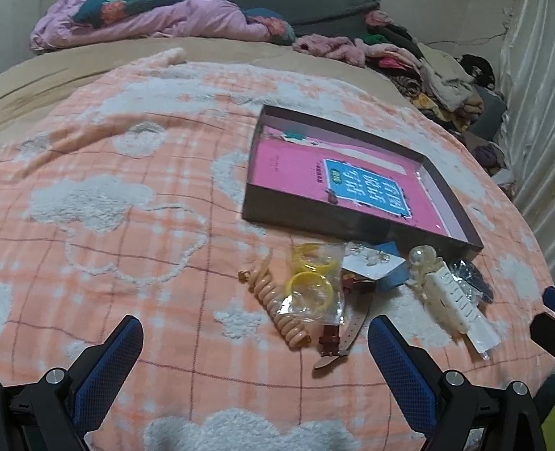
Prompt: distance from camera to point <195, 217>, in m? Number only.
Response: 0.241

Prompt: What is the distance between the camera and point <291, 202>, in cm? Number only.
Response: 24.4

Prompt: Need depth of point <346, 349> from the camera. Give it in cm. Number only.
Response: 19.2

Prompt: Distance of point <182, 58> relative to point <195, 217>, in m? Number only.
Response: 0.658

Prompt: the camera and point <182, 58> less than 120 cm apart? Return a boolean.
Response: true

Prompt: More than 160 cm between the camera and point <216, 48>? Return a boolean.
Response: false

